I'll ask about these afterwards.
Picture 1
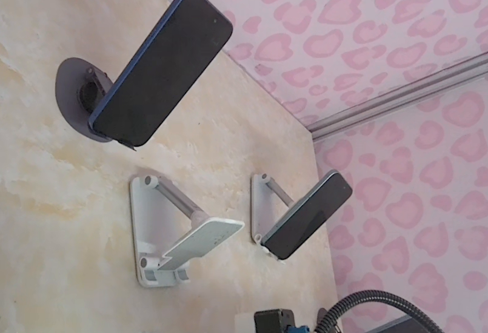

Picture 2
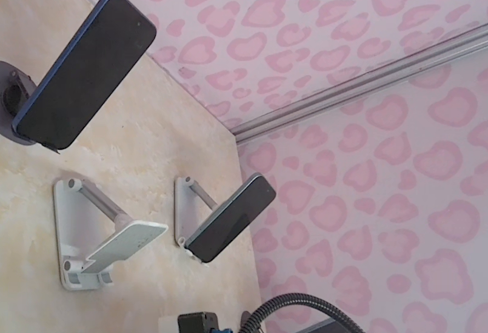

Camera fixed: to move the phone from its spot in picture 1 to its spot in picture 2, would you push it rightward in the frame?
no
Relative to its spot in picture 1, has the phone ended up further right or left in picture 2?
left
